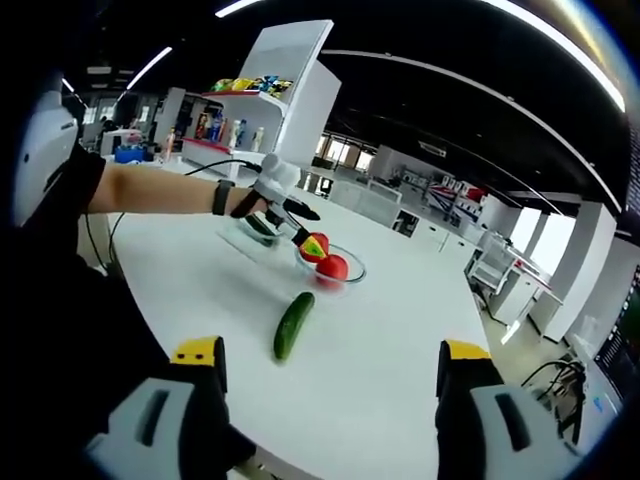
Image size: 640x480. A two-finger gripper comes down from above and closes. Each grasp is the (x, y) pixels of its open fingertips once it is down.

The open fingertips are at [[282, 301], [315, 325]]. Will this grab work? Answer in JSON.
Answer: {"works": true}

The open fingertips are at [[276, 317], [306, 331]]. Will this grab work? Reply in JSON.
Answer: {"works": true}

